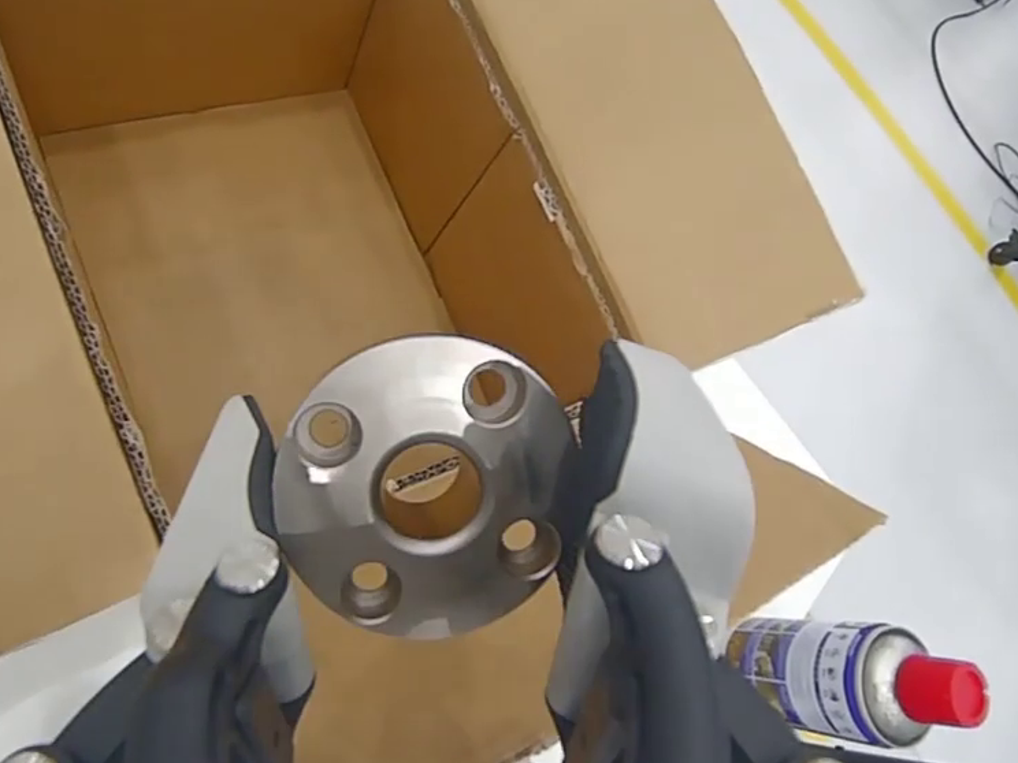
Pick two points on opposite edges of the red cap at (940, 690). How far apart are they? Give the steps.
True size: about 4.4 cm
Edges: (895, 686), (989, 695)
Apparent size = sqrt((989 - 895)^2 + (695 - 686)^2) = 94 px
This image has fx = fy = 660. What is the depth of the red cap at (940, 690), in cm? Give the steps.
Distance from the camera = focal length * true size / apparent size = 660 * 4.4 / 94 = 30.9 cm
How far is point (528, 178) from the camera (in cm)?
34.5
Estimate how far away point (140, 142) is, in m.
0.424
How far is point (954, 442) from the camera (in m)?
1.671
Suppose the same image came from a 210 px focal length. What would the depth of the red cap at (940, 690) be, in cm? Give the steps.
Distance from the camera = focal length * true size / apparent size = 210 * 4.4 / 94 = 9.8 cm
